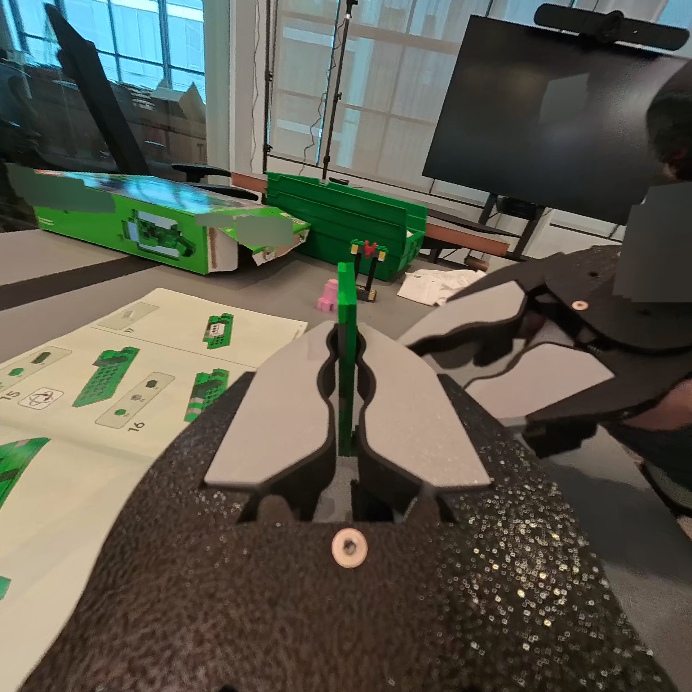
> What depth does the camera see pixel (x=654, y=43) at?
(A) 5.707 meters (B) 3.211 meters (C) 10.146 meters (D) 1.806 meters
D
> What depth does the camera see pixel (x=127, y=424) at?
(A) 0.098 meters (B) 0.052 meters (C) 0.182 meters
C
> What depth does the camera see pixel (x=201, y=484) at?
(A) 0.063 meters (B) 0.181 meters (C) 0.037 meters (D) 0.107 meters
A
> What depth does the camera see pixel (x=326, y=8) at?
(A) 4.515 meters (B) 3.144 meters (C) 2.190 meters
B
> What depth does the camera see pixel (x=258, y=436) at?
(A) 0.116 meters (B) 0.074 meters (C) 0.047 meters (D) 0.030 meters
B
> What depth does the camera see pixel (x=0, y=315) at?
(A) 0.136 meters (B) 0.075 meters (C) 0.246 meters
C
